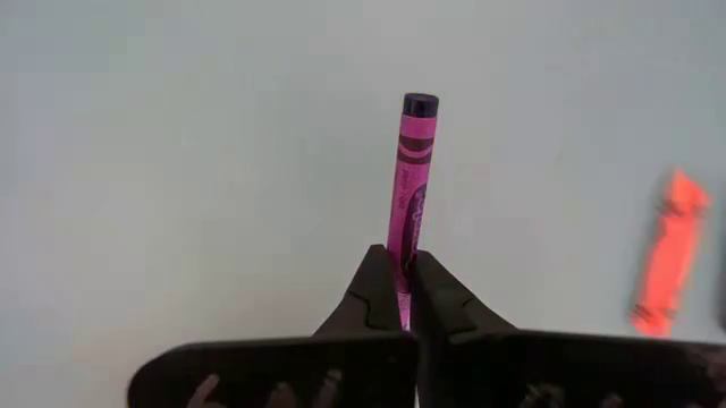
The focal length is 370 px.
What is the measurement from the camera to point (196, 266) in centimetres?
22.3

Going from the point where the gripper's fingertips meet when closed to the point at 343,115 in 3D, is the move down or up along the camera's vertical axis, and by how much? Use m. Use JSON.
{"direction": "up", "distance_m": 0.064}

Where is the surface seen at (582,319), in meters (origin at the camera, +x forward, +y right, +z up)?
(0.211, 0.124, -0.067)

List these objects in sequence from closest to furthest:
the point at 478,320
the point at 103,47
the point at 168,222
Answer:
1. the point at 478,320
2. the point at 103,47
3. the point at 168,222

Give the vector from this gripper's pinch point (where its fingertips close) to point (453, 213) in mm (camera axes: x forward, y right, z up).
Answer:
(94, 36, 13)

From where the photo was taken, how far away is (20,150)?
20.8 centimetres

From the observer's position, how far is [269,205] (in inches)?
8.25

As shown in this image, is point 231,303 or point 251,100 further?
point 231,303

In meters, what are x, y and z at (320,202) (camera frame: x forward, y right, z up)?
(0.207, -0.027, 0.001)

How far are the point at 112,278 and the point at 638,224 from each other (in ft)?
1.021

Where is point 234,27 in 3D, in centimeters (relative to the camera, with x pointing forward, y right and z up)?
(18.1, -6.7, 8.8)

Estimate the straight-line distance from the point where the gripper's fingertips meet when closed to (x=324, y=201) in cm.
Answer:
10.4

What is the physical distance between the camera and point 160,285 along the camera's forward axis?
228mm

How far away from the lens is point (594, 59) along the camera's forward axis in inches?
7.00

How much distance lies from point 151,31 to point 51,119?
83 millimetres

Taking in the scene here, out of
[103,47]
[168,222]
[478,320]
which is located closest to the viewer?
[478,320]

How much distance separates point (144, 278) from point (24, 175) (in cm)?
9.1

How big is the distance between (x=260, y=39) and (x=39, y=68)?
0.406 ft

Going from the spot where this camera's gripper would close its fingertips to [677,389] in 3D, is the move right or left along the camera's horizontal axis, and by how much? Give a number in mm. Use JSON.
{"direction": "right", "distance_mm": 22}

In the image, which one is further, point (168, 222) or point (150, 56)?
point (168, 222)

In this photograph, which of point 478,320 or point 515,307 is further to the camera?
point 515,307

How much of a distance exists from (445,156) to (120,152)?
0.181 m

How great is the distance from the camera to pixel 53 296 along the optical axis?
0.236 m

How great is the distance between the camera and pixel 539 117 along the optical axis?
0.188m

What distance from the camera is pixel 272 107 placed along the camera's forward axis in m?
0.190

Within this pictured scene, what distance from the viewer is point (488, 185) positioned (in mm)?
198

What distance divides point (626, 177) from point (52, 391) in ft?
1.277
